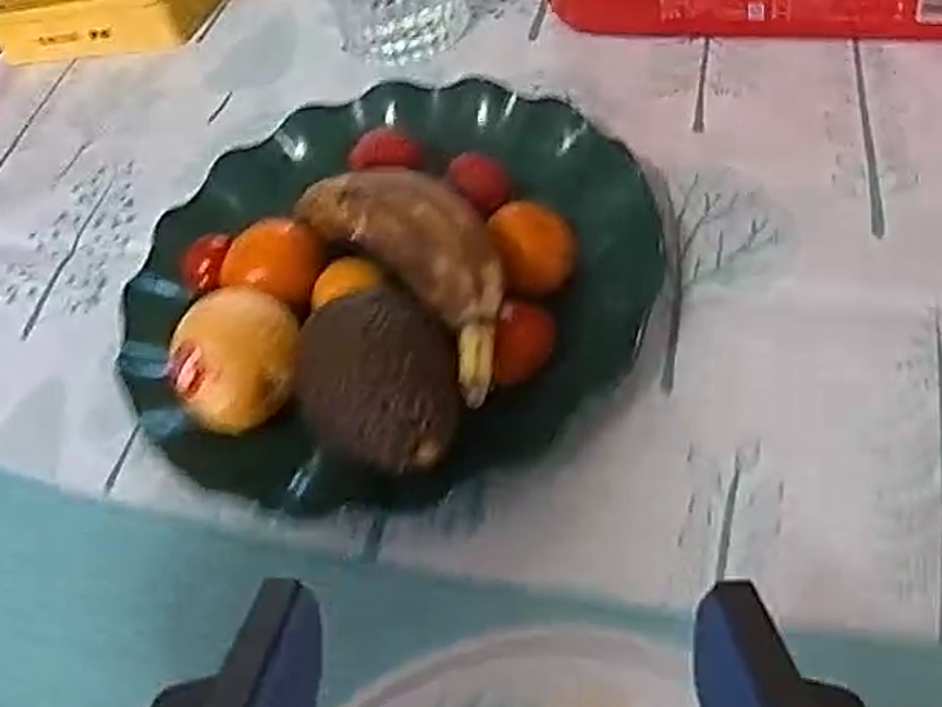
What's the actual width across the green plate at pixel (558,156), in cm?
About 23.8 centimetres.
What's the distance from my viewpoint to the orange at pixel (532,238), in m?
About 0.374 metres.
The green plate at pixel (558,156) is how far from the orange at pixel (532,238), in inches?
About 2.8 inches.
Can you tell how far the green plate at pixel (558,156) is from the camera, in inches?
About 16.8 inches.
